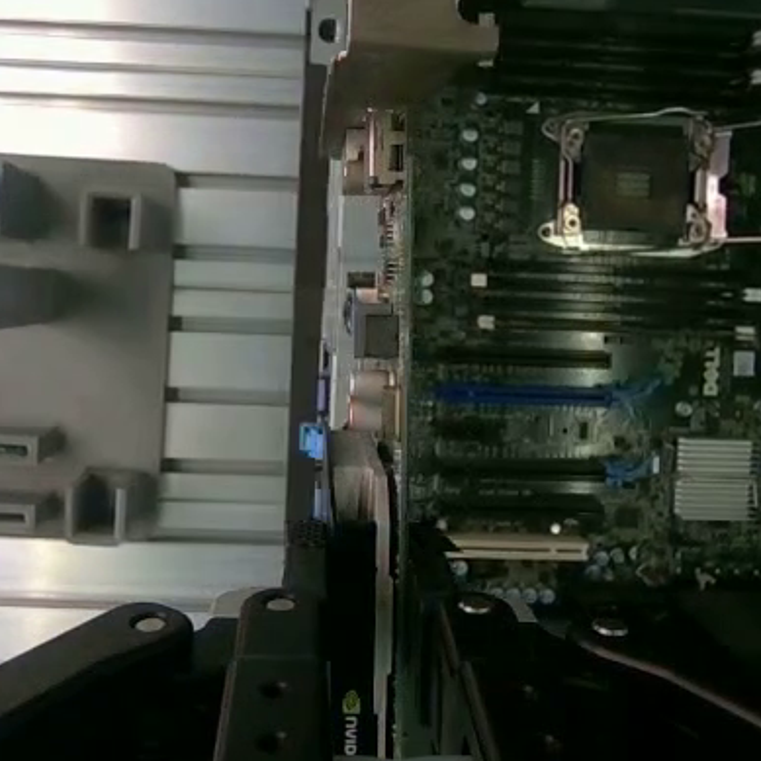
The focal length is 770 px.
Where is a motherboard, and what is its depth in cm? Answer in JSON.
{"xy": [640, 276], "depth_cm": 41.6}
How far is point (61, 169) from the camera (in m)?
0.421
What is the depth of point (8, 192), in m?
0.390
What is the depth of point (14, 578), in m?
0.431
